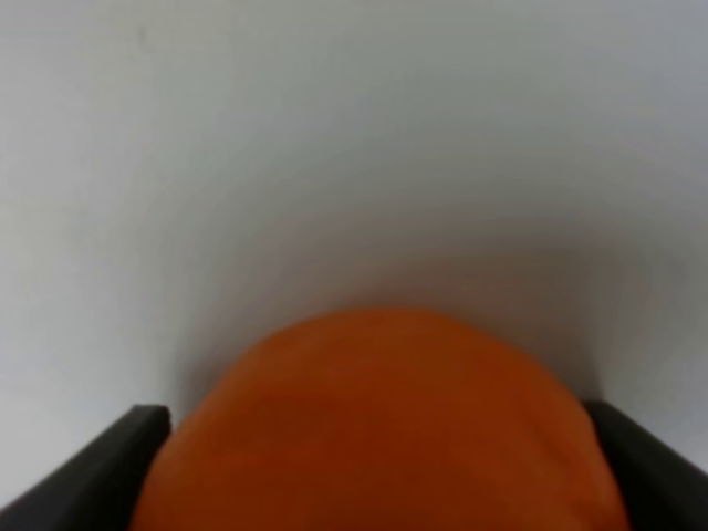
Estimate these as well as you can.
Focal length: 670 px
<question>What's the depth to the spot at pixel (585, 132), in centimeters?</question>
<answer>11.2 centimeters.</answer>
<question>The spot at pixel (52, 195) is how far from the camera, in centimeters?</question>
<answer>12.1 centimeters.</answer>
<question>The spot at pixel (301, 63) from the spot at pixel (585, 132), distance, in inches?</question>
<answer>1.9 inches.</answer>
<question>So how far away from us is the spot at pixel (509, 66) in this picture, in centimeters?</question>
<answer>10.8 centimeters.</answer>
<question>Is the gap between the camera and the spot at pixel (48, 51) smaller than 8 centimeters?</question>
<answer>No.</answer>
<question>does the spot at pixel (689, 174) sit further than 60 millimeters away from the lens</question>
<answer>Yes.</answer>
